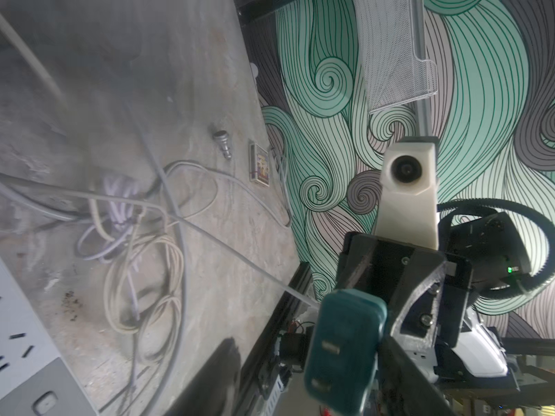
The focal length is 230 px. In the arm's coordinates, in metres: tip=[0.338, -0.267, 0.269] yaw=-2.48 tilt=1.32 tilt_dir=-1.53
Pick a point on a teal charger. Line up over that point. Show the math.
Teal charger: pixel (339, 373)
Spot straight below the gripper: (33, 338)
Error right in the image ≈ 0.007 m
Error up in the image ≈ -0.009 m
Image right, in the arm's axes = (cos(yaw), sin(yaw)) = (cos(-2.48), sin(-2.48)) = (-0.789, -0.614)
Image up, in the arm's axes = (-sin(yaw), cos(yaw)) = (0.614, -0.789)
Move = error right × image right + error up × image up = 0.007 × (-0.789, -0.614) + (-0.009) × (0.614, -0.789) = (-0.011, 0.003) m
Target = tip + move = (0.338, -0.267) + (-0.011, 0.003) = (0.327, -0.264) m
Distance to move = √((-0.011)² + 0.003²) = 0.011 m
Lined up to begin with (within 0.02 m)? 0.011 < 0.02, so yes
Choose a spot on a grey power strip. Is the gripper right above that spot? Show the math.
Grey power strip: pixel (29, 376)
Spot straight below the gripper: (33, 338)
Error right in the image ≈ 0.007 m
Error up in the image ≈ -0.024 m
Image right, in the arm's axes = (cos(yaw), sin(yaw)) = (cos(-2.48), sin(-2.48)) = (-0.789, -0.614)
Image up, in the arm's axes = (-sin(yaw), cos(yaw)) = (0.614, -0.789)
Move = error right × image right + error up × image up = 0.007 × (-0.789, -0.614) + (-0.024) × (0.614, -0.789) = (-0.020, 0.015) m
Target = tip + move = (0.338, -0.267) + (-0.020, 0.015) = (0.318, -0.252) m
Distance to move = √((-0.020)² + 0.015²) = 0.025 m
Lined up (within 0.02 m)? 0.025 ≥ 0.02, so no
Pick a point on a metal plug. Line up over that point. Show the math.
Metal plug: pixel (221, 136)
Spot straight below the gripper: (33, 338)
Error right in the image ≈ 0.152 m
Error up in the image ≈ 0.317 m
Image right, in the arm's axes = (cos(yaw), sin(yaw)) = (cos(-2.48), sin(-2.48)) = (-0.789, -0.614)
Image up, in the arm's axes = (-sin(yaw), cos(yaw)) = (0.614, -0.789)
Move = error right × image right + error up × image up = 0.152 × (-0.789, -0.614) + 0.317 × (0.614, -0.789) = (0.075, -0.343) m
Target = tip + move = (0.338, -0.267) + (0.075, -0.343) = (0.413, -0.610) m
Distance to move = √(0.075² + (-0.343)²) = 0.351 m
Lined up to begin with (within 0.02 m)? 0.351 ≥ 0.02, so no
